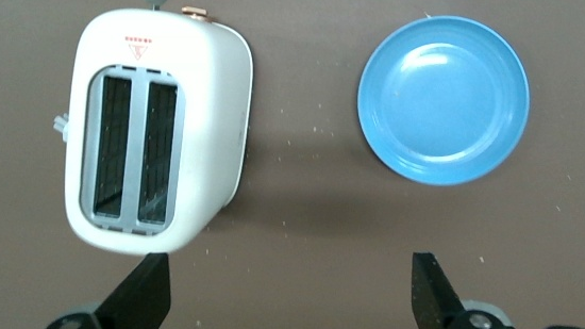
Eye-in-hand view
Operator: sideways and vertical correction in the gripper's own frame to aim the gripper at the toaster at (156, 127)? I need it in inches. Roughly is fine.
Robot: Left 6 in, then up 1 in.
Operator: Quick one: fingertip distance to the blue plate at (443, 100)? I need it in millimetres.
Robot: 377 mm.
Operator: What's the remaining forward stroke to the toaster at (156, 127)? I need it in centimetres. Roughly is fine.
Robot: 22 cm.
